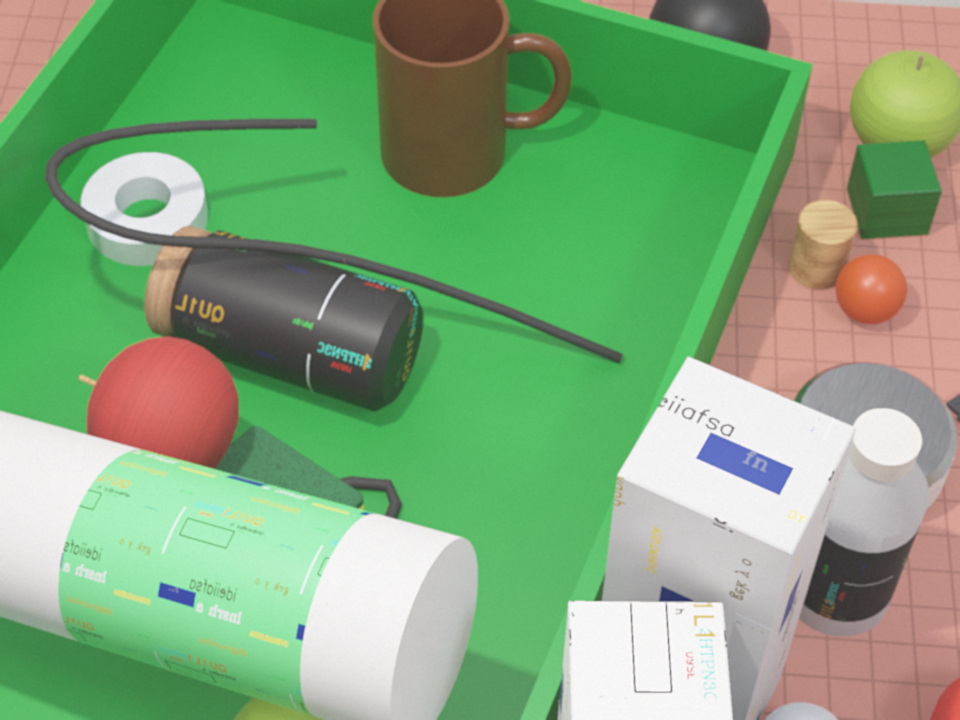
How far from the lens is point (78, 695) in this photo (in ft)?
2.81

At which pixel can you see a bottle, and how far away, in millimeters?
[868,527], 806 millimeters

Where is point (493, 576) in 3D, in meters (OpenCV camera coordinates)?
(0.007, 0.108, 0.898)

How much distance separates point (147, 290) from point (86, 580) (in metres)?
0.23

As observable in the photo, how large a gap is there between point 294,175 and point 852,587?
0.42m

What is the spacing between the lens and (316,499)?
764 millimetres

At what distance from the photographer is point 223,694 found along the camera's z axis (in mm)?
859

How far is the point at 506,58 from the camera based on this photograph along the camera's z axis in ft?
3.28

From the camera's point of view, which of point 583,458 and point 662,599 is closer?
point 662,599

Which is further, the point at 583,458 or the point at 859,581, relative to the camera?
the point at 583,458

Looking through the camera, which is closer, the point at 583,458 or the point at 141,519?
the point at 141,519

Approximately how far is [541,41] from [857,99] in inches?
7.61

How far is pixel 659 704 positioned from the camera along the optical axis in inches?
26.83

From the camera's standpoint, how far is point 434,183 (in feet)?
3.41

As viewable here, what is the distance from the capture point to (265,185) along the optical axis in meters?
1.05

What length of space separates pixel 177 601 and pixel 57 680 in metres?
0.16

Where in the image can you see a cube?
(893, 189)

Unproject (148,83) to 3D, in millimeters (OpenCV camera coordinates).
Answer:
(-203, -169, 1104)

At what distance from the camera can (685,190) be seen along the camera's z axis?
3.457ft
